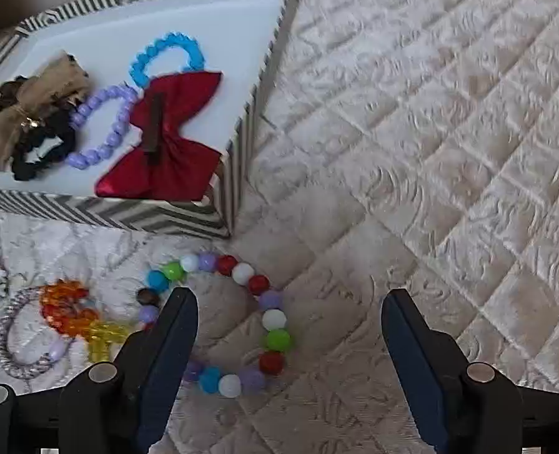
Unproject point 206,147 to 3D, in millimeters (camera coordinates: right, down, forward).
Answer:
(-40, -44, 207)

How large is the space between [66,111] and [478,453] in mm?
296

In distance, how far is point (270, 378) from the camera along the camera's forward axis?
0.487 ft

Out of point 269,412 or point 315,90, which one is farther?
point 315,90

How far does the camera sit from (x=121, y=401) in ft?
0.236

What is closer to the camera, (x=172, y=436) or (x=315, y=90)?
(x=172, y=436)

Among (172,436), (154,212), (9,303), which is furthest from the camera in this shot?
(9,303)

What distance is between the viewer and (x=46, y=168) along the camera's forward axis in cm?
23.8

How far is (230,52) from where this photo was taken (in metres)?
0.255

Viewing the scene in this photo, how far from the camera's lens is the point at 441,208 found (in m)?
0.172

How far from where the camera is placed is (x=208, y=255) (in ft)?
0.580

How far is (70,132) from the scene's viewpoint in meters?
0.224

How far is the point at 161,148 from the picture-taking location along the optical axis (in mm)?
200

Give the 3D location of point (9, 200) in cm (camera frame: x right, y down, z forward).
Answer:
(-16.8, -1.4, 19.7)

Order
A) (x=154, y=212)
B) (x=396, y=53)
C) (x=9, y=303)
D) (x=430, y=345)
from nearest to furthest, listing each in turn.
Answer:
(x=430, y=345) < (x=154, y=212) < (x=9, y=303) < (x=396, y=53)

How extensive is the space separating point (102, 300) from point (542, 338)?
209 mm

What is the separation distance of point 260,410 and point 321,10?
27.9 cm

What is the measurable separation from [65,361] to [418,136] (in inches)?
8.71

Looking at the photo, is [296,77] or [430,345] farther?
[296,77]

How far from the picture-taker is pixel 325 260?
6.75 inches

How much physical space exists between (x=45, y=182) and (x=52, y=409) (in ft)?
0.694

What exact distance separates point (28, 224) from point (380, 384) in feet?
0.759

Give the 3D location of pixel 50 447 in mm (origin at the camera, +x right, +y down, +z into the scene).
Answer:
(-51, 50, 65)
